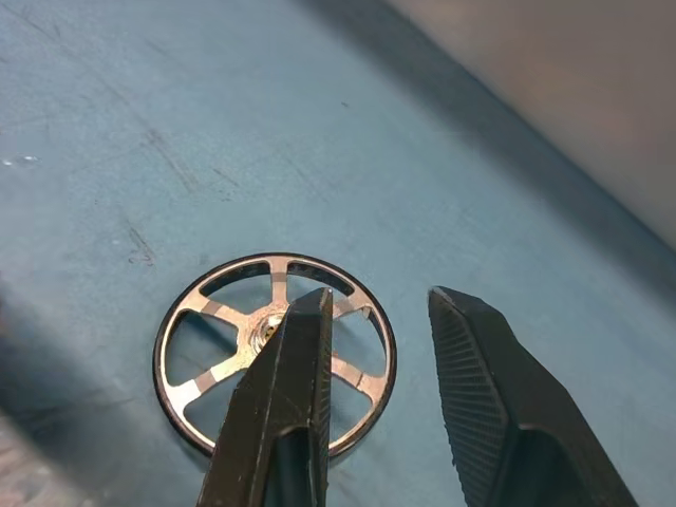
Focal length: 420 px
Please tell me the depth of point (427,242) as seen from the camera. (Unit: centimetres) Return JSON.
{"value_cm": 26.9}

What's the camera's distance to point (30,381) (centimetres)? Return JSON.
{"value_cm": 13.6}

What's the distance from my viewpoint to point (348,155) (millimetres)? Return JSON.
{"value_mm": 289}

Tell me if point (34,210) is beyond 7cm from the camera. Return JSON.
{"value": true}

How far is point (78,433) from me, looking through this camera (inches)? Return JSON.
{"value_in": 5.2}

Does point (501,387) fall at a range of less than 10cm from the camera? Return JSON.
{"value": true}

